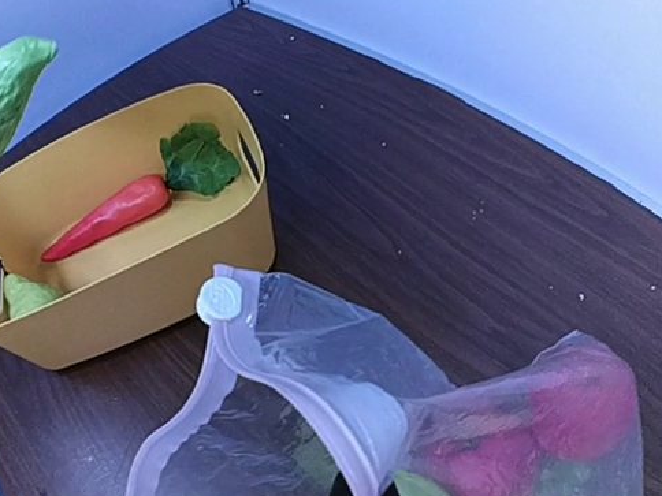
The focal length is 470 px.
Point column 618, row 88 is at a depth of 41.2 centimetres.
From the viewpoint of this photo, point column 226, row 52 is 70.2 centimetres away.
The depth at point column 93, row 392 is 38.8 centimetres.
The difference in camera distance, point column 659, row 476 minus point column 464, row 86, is -30.1 centimetres.
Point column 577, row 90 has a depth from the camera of 45.6 centimetres.
